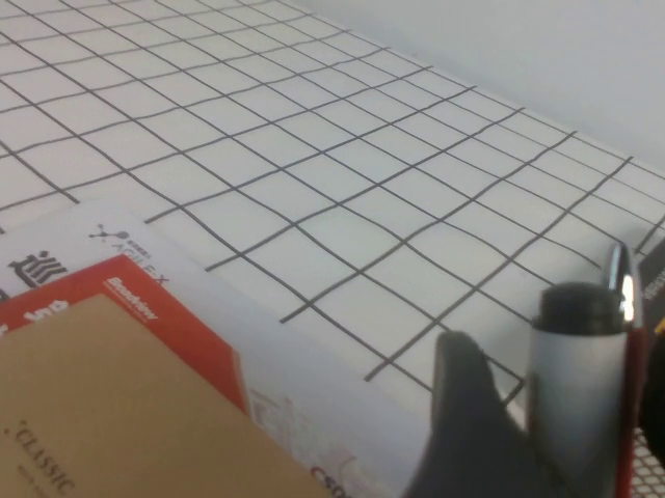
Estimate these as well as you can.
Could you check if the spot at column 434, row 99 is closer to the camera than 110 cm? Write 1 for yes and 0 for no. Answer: 1
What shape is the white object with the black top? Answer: Roughly cylindrical.
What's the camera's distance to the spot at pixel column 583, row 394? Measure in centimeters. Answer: Looks like 10.8 cm.
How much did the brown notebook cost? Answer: Can't tell from the photo.
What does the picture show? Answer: A brown item marked "CLASSIC" lies on red and white printed material on a white surface with a black grid, with a blurry white cylinder with a black top and other dark and red objects at the right.
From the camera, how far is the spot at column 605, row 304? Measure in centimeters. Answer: Approximately 10.9 cm.
